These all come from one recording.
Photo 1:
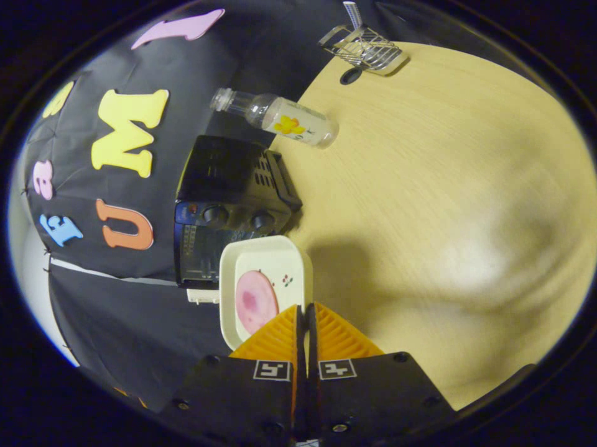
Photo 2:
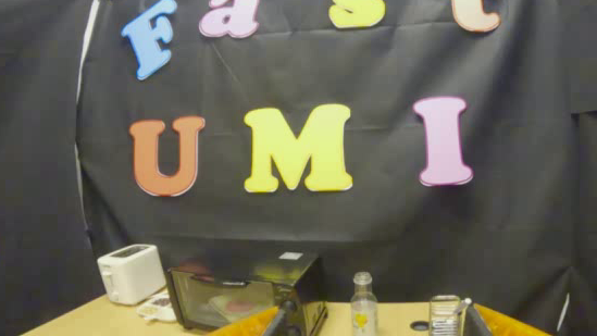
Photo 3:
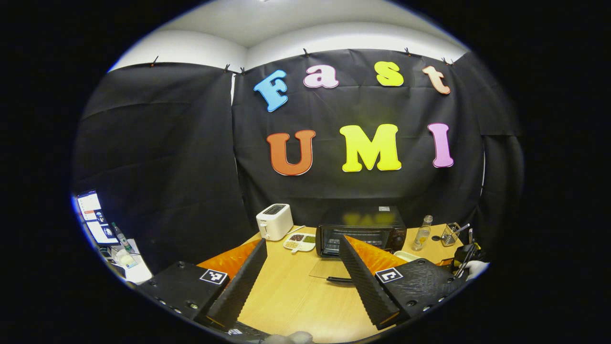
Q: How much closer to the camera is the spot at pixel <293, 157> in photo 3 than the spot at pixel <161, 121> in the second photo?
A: 29.4 centimetres
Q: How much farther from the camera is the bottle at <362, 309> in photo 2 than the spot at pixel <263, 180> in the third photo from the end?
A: 38.3 centimetres
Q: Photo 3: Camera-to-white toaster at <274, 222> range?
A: 64.8 centimetres
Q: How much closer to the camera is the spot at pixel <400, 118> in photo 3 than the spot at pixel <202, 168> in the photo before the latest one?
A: 45.0 centimetres
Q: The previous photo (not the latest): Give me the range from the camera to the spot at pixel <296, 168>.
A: 108.2 centimetres
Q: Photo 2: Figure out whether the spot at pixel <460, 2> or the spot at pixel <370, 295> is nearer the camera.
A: the spot at pixel <370, 295>
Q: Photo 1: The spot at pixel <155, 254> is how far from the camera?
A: 77.0 centimetres
